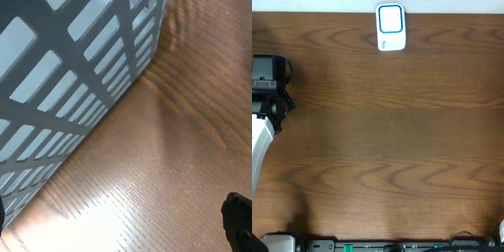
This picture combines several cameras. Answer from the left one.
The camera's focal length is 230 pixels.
Looking at this frame, should the TCP go left to align with the grey basket at pixel (26,105)? Return JSON.
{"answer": true}

With 0.06 m more along my pointing direction, would I still be short of the grey basket at pixel (26,105)? Return JSON.
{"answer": false}

How much higher or lower than the tool line is the grey basket at pixel (26,105), as seen by the wrist camera (metres)? Return JSON. Count down as positive.
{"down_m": -0.036}

